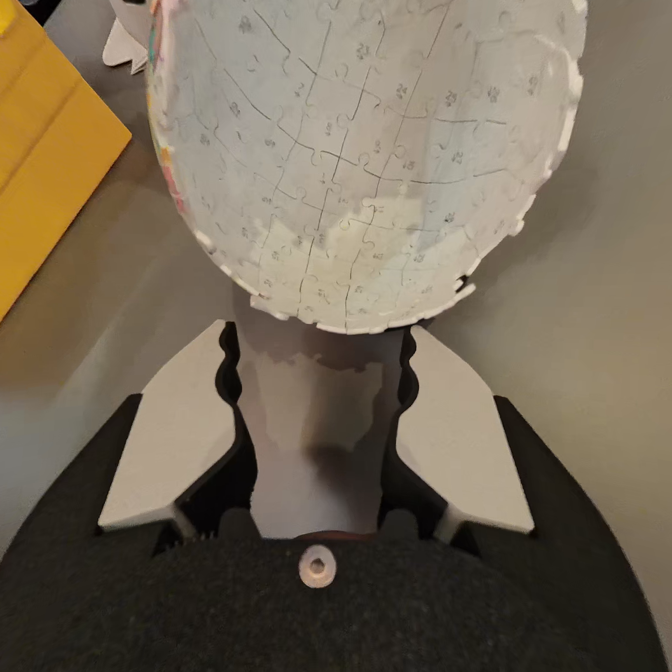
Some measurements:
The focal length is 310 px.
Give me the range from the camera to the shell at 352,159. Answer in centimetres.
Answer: about 14.2 cm
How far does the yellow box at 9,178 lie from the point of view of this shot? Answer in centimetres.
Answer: about 23.0 cm
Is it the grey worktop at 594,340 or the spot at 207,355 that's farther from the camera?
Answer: the grey worktop at 594,340
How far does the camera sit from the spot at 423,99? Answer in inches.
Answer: about 5.0 in
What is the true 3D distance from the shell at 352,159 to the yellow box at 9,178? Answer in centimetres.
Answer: about 27.1 cm
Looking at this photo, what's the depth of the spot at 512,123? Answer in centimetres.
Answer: about 10.7 cm
